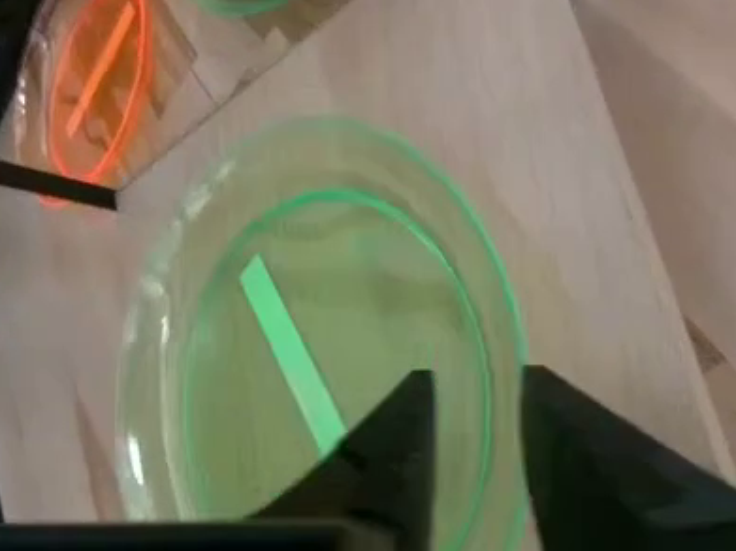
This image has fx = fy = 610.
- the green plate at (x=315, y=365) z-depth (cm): 18.2
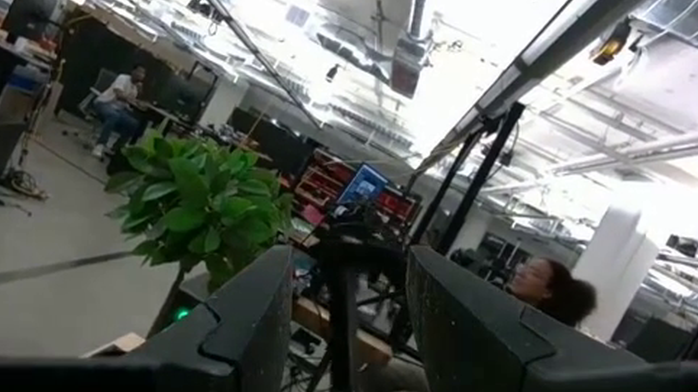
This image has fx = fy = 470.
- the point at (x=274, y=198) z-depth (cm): 57.8
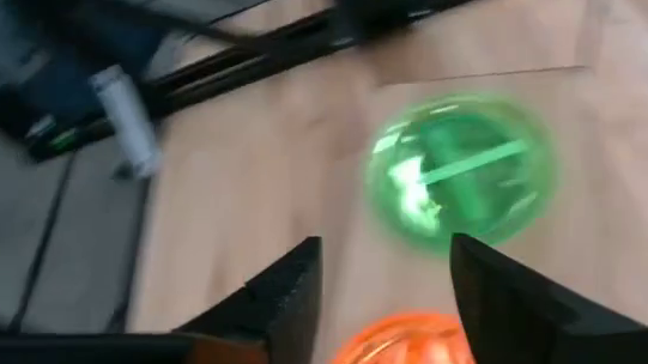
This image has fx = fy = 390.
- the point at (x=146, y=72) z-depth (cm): 62.0
